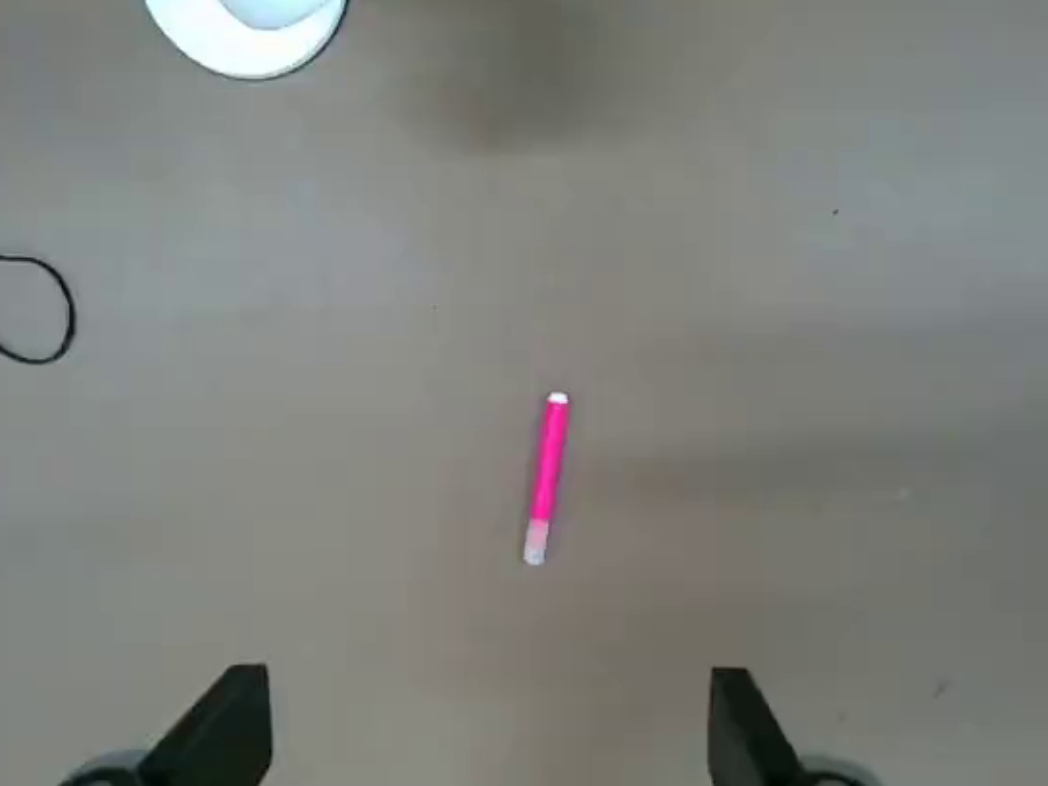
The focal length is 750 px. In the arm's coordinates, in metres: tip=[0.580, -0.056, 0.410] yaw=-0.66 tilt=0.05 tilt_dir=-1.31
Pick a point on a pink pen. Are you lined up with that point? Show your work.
Pink pen: at (554, 435)
Spot straight below the gripper: (511, 419)
Gap right in the image ≈ 0.032 m
Gap up in the image ≈ -0.010 m
Image right, in the arm's axes = (cos(yaw), sin(yaw)) = (cos(-0.66), sin(-0.66)) = (0.790, -0.613)
Image up, in the arm's axes = (-sin(yaw), cos(yaw)) = (0.613, 0.790)
Move = gap right × image right + gap up × image up = 0.032 × (0.790, -0.613) + (-0.010) × (0.613, 0.790) = (0.019, -0.028) m
Goal = tip + move = (0.580, -0.056) + (0.019, -0.028) = (0.599, -0.084) m
Length of the move = √(0.019² + (-0.028)²) = 0.034 m
Lined up (within 0.02 m)? 0.034 ≥ 0.02, so no
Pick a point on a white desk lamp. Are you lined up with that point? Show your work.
White desk lamp: at (247, 22)
Spot straight below the gripper: (511, 419)
Gap right in the image ≈ -0.095 m
Gap up in the image ≈ 0.188 m
Image right, in the arm's axes = (cos(yaw), sin(yaw)) = (cos(-0.66), sin(-0.66)) = (0.790, -0.613)
Image up, in the arm's axes = (-sin(yaw), cos(yaw)) = (0.613, 0.790)
Move = gap right × image right + gap up × image up = -0.095 × (0.790, -0.613) + 0.188 × (0.613, 0.790) = (0.040, 0.207) m
Goal = tip + move = (0.580, -0.056) + (0.040, 0.207) = (0.620, 0.151) m
Length of the move = √(0.040² + 0.207²) = 0.211 m
Lined up (within 0.02 m)? 0.211 ≥ 0.02, so no
